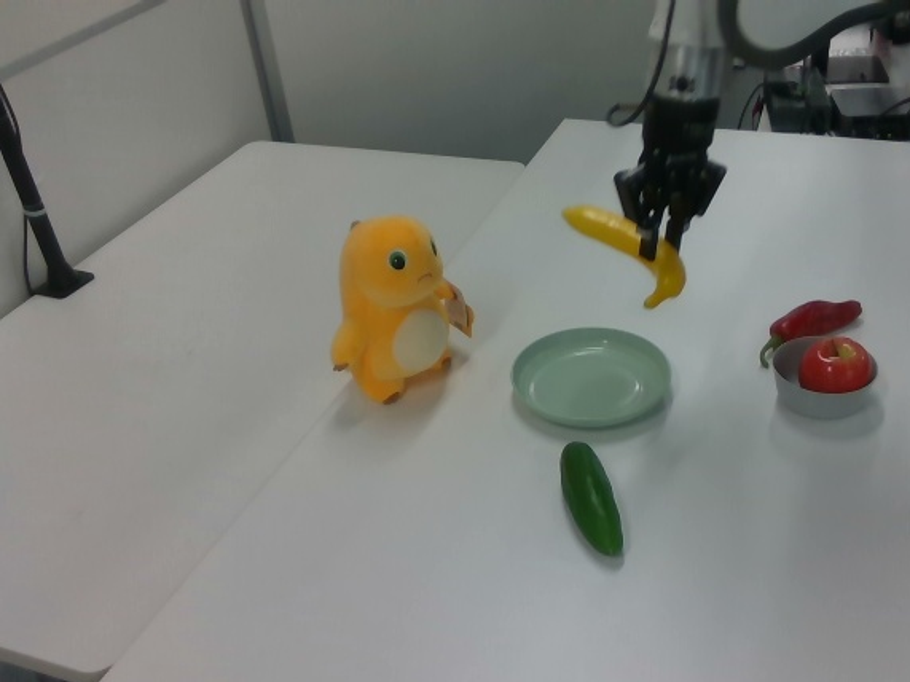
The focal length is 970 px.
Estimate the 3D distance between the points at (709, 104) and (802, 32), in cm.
18.4
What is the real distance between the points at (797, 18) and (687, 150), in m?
0.200
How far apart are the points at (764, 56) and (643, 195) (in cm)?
23.7
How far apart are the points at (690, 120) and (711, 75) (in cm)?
4.7
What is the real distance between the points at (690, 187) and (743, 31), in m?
0.229
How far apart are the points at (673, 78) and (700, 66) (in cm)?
2.8
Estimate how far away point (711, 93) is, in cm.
96.4
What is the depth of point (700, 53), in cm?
93.9
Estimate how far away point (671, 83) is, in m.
0.958
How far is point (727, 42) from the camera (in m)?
0.864
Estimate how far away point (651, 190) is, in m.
1.037
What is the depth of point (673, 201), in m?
1.074
